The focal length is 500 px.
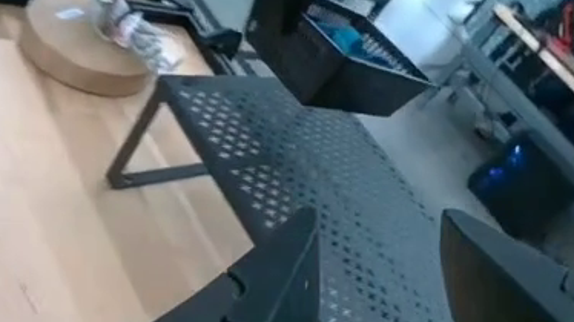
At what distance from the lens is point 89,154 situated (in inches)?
19.54

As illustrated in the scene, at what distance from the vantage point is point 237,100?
0.439 metres

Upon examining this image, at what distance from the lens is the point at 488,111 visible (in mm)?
3631

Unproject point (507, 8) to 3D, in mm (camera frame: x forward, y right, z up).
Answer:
(3281, 1531, 1061)

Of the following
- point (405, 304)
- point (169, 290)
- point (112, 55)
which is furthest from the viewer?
point (112, 55)

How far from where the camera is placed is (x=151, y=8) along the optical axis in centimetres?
69.0

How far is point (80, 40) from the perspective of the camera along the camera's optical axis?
1.792ft

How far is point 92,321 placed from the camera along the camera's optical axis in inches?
15.60

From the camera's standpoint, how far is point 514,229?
3.074 metres

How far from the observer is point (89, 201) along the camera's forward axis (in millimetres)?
462

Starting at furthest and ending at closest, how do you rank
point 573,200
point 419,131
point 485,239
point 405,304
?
point 419,131 > point 573,200 > point 405,304 > point 485,239

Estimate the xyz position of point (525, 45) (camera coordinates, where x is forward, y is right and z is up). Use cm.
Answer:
(328.6, 166.4, 80.7)

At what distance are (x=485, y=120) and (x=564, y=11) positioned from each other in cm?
94.7

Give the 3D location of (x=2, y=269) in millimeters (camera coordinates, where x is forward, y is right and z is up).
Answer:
(388, -206, -79)

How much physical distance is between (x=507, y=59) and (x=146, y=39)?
3.360 meters

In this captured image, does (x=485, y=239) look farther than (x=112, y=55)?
No

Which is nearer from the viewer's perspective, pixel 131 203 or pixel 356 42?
pixel 356 42

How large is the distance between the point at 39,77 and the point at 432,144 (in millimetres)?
3061

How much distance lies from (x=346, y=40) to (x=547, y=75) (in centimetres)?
337.9

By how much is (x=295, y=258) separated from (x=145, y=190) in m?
0.446

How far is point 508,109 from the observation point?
3.525 metres

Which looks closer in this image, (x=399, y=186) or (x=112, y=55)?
(x=399, y=186)

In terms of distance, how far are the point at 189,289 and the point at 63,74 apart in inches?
10.12
